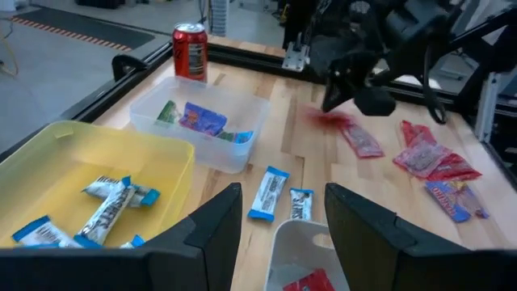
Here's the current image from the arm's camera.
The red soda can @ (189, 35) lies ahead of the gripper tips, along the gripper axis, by 41.8 cm.
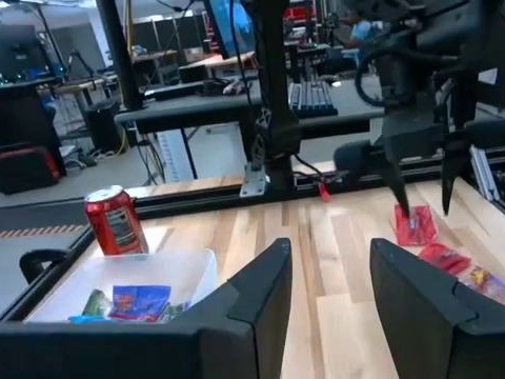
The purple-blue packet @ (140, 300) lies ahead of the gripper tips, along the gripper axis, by 25.8 cm.
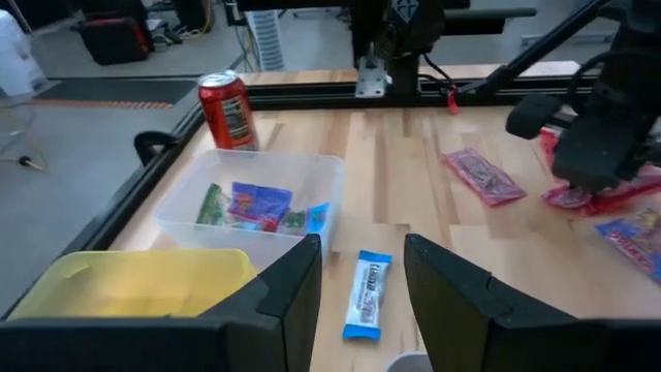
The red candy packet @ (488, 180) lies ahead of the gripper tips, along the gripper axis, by 31.7 cm.
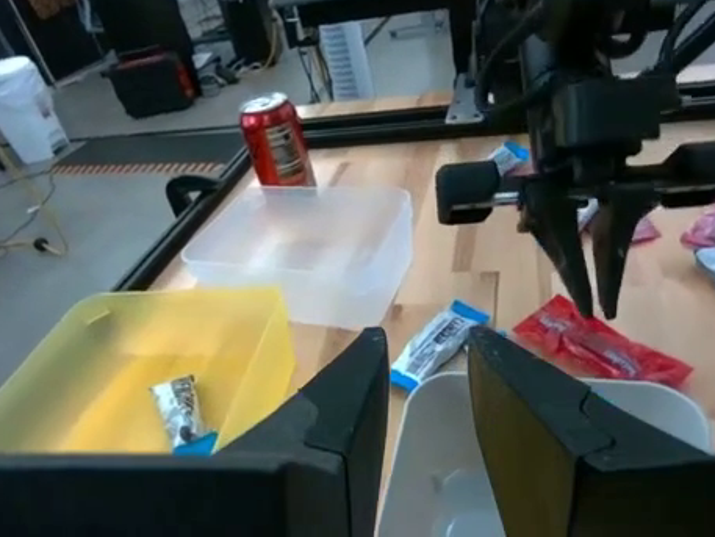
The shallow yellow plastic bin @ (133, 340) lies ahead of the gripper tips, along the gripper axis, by 29.2 cm.
